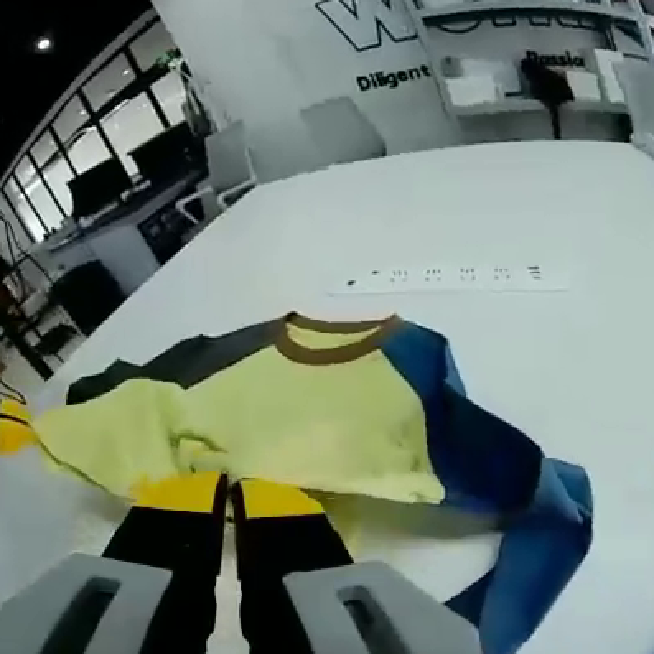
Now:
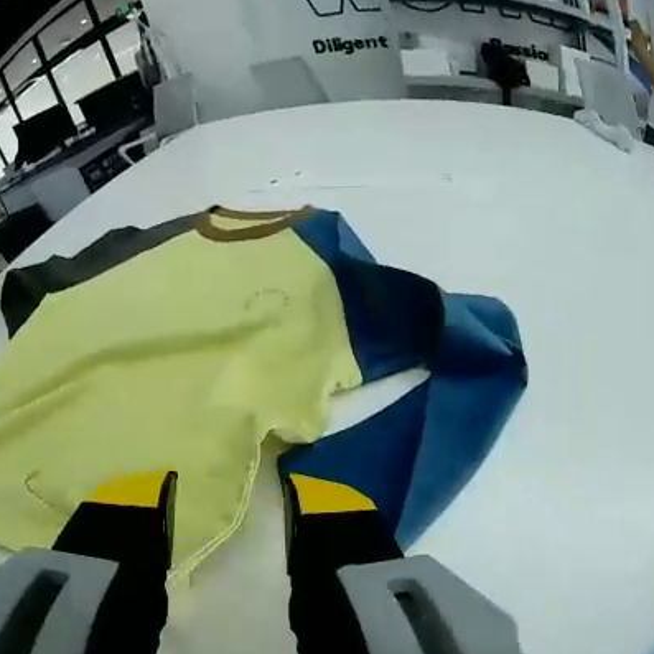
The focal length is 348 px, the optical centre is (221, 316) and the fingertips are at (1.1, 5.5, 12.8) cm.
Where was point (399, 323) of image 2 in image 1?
[494, 476]
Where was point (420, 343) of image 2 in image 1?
[511, 500]
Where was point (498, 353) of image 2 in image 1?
[571, 521]
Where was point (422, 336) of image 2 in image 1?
[514, 494]
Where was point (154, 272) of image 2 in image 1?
[232, 397]
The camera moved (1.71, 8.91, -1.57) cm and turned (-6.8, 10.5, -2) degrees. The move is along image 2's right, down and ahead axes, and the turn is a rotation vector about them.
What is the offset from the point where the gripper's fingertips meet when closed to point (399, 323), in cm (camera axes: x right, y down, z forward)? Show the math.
Match in image 1: (494, 476)
Lens distortion: too large to triangulate
Depth ≈ 18.6 cm
Right of the camera ≈ 10.5 cm
Down from the camera ≈ 0.4 cm
From the fingertips = (right, down, depth) - fingertips = (10.5, 0.4, 18.6) - (1.1, 5.5, 12.8) = (9.4, -5.1, 5.8) cm
Between the fingers? no
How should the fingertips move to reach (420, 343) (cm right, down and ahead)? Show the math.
Match in image 1: (511, 500)
Lens distortion: too large to triangulate
Depth ≈ 17.7 cm
Right of the camera ≈ 11.5 cm
Down from the camera ≈ 1.6 cm
From the fingertips = (right, down, depth) - fingertips = (11.5, 1.6, 17.7) - (1.1, 5.5, 12.8) = (10.4, -3.9, 4.9) cm
Between the fingers? no
